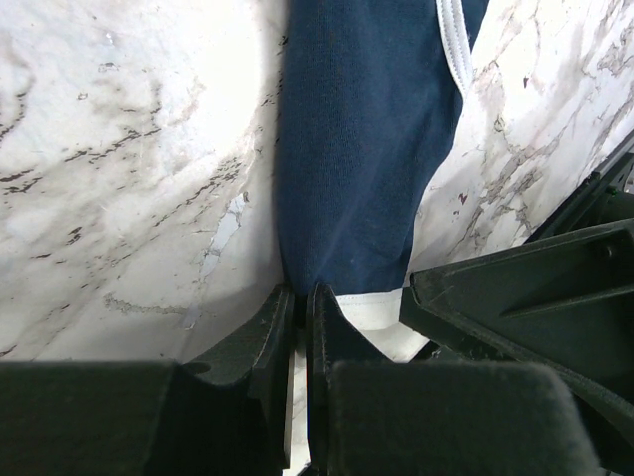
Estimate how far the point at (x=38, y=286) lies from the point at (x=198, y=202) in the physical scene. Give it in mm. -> 45
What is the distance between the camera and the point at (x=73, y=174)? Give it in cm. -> 9.3
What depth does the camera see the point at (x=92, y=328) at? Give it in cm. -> 10.8
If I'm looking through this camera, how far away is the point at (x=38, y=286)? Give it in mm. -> 96
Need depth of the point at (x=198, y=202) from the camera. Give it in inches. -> 4.6
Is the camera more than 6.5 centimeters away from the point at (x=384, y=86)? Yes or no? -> yes
